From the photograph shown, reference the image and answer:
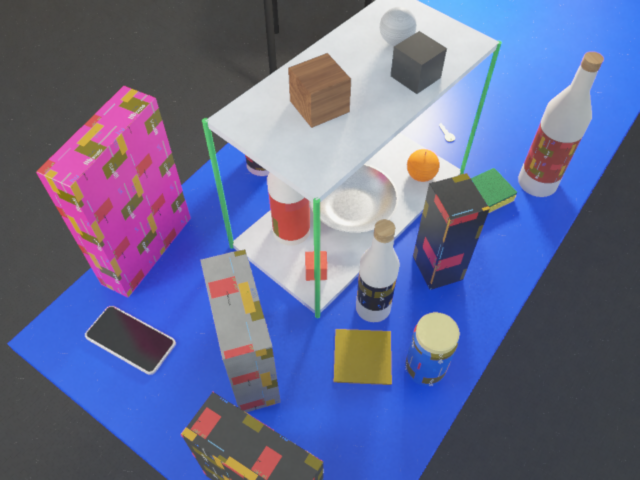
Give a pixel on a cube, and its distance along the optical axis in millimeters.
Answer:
(319, 89), 803 millimeters

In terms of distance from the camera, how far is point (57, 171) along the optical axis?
82.6 cm

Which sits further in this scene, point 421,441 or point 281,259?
point 281,259

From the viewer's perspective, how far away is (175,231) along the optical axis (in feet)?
3.675

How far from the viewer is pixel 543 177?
1.141 metres

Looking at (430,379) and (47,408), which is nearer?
(430,379)

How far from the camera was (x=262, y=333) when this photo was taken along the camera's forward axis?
0.792 metres

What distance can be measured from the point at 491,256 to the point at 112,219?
652 millimetres

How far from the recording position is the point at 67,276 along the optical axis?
1.890m

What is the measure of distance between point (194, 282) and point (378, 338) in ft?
1.101

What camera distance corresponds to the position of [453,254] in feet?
3.238

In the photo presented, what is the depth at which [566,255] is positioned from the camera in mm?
1934

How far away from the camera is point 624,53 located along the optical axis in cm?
142.7

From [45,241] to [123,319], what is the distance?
1097 millimetres

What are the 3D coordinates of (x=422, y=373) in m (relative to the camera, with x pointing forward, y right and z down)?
(0.928, 0.155, 0.202)

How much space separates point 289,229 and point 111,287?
323mm

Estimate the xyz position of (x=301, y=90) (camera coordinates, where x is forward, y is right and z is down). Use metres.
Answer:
(0.821, -0.025, -0.200)

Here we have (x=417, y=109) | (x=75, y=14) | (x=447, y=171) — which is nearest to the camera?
(x=417, y=109)
